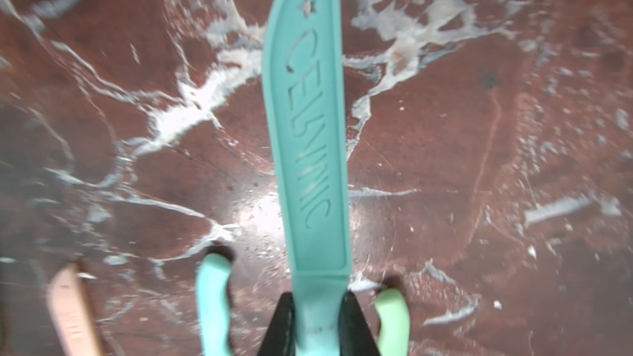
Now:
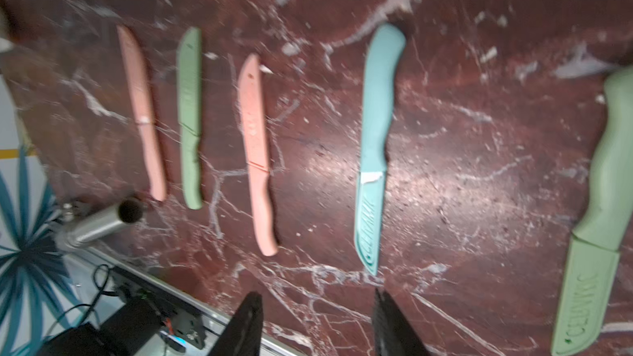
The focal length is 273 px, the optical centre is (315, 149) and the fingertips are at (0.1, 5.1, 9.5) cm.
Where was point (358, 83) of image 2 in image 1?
[194, 291]
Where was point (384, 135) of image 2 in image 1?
[225, 331]
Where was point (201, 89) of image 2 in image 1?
out of view
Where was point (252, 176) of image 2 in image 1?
out of view
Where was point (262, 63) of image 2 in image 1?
[81, 271]
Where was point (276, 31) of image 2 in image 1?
[94, 244]
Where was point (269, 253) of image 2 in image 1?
out of view
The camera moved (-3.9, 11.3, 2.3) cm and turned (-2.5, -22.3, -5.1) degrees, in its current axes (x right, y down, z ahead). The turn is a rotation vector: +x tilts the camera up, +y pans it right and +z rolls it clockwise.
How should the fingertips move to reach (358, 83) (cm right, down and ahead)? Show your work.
Match in image 1: (194, 291)
Lens distortion: small, but non-square pixels can throw off triangulation
Depth by eye ≈ 17.6 cm
Right of the camera ≈ 2.8 cm
Down from the camera ≈ -3.9 cm
Offset = (right, down, depth) - fingertips = (2.8, -3.9, 17.6) - (0.1, 5.1, 9.5) = (2.7, -9.0, 8.1) cm
If I closed now, would that point be between the fingertips? no
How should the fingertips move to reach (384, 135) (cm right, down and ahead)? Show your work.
Match in image 1: (225, 331)
Lens distortion: small
Corrected for the turn = (225, 331) rotated by (2.5, 22.3, 5.1) degrees = (321, 301)
Disparity in y = 301 - 135 = 166 px
Pixels from centre = 301 - 149 = 152 px
Depth = (focal length · move down - pixels from centre · move ahead) / disparity = (273 · 11.3 - 152 · 2.3) / 166 = (3084.9 - 349.6) / 166 = 2735.3 / 166 = 16.5 cm
Right of the camera = (x - centre x) · depth / focal length = (384 - 315) · 16.5 / 273 = 4.2 cm
Down from the camera = (y - centre y) · depth / focal length = (135 - 149) · 16.5 / 273 = -0.8 cm
Offset = (right, down, depth) - fingertips = (4.2, -0.8, 16.5) - (0.1, 5.1, 9.5) = (4.1, -5.9, 7.0) cm
If I closed now, would that point be between the fingertips? no
